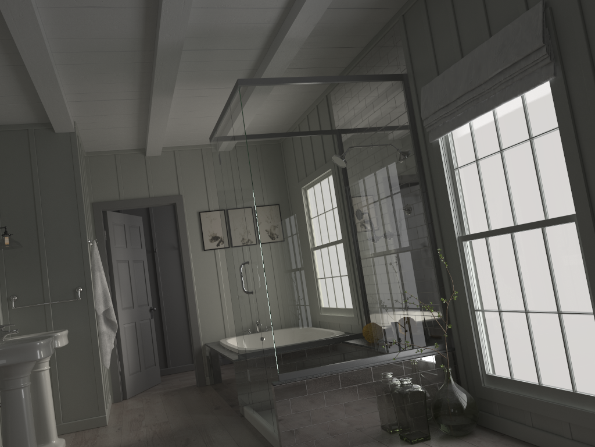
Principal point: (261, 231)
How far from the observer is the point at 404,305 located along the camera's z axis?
3373mm

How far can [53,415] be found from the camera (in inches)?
156

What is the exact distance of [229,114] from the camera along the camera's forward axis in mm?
3618

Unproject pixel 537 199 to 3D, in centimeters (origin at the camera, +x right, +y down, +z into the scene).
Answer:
(141, -16, 263)

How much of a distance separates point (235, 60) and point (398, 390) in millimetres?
2654

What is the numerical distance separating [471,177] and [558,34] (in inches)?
37.5

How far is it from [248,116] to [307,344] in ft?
4.86

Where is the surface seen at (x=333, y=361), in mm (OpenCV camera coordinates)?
(446, 811, 3205)

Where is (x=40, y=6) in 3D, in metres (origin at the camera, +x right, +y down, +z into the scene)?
(-1.26, -1.28, 2.93)

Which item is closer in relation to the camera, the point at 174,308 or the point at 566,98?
the point at 566,98

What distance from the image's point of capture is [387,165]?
3.48 metres

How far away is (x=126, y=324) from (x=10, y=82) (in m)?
2.99

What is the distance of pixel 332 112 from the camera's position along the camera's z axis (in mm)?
3427

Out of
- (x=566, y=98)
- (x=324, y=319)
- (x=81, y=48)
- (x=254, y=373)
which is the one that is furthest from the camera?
(x=254, y=373)

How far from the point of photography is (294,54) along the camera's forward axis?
3.79 meters

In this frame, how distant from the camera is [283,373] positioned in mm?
3106

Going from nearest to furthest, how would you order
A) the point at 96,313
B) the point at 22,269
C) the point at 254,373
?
the point at 254,373, the point at 22,269, the point at 96,313

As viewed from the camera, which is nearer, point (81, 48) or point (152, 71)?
point (81, 48)

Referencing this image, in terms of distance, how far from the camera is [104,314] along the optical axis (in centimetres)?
484

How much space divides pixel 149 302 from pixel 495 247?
14.8 feet

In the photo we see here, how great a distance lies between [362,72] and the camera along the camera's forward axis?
13.7 feet

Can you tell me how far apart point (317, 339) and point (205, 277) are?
2939 mm

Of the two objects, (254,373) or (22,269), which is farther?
(22,269)
